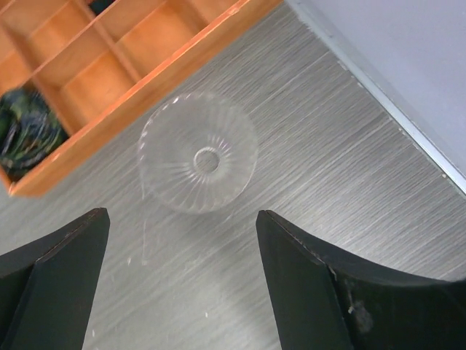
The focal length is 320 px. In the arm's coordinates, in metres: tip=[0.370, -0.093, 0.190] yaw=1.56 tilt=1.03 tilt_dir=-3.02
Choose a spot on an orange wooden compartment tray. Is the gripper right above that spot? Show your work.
Orange wooden compartment tray: at (103, 63)
Going straight down, the gripper lands at: (219, 220)
Gap right in the picture ≈ -0.127 m
Gap up in the picture ≈ 0.175 m
Picture right, in the arm's axes = (cos(yaw), sin(yaw)) = (cos(1.56), sin(1.56)) = (0.011, 1.000)
Picture up, in the arm's axes = (-sin(yaw), cos(yaw)) = (-1.000, 0.011)
Move = gap right × picture right + gap up × picture up = -0.127 × (0.011, 1.000) + 0.175 × (-1.000, 0.011) = (-0.176, -0.125) m
Goal = tip + move = (0.370, -0.093) + (-0.176, -0.125) = (0.194, -0.218) m
Distance to move = √((-0.176)² + (-0.125)²) = 0.216 m
Lined up (within 0.02 m)? 0.216 ≥ 0.02, so no
